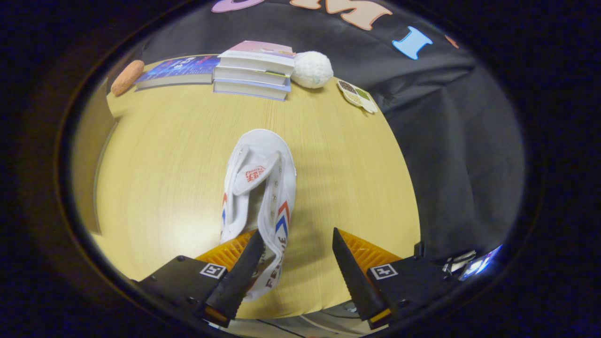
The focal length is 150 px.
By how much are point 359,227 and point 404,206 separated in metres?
0.200

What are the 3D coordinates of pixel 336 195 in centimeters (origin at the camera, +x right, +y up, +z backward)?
(5.9, -4.3, -27.2)

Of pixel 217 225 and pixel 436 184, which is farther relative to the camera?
pixel 436 184

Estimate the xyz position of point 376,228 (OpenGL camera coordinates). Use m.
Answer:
(0.152, -0.130, -0.279)

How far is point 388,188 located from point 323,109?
29.0 cm

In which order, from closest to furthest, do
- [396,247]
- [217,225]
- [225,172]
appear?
[217,225]
[225,172]
[396,247]

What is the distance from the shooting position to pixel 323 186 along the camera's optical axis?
0.883 ft

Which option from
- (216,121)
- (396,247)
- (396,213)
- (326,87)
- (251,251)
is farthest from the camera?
(326,87)

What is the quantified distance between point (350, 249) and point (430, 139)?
0.908 meters

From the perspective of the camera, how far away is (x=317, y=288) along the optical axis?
175mm

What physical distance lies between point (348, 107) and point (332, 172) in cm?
29.2

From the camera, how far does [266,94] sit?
295mm

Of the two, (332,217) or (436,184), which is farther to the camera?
(436,184)

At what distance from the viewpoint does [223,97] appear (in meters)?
0.260

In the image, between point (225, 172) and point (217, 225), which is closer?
point (217, 225)

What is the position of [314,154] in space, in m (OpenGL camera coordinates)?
(0.020, 0.044, -0.293)

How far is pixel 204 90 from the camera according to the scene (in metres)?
0.246

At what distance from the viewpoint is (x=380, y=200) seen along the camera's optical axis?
1.040 ft

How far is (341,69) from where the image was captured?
54.7 centimetres

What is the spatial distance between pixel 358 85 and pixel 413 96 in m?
0.367

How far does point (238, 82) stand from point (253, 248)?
0.337 metres

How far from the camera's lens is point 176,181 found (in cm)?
16.3

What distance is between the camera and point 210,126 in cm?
22.3
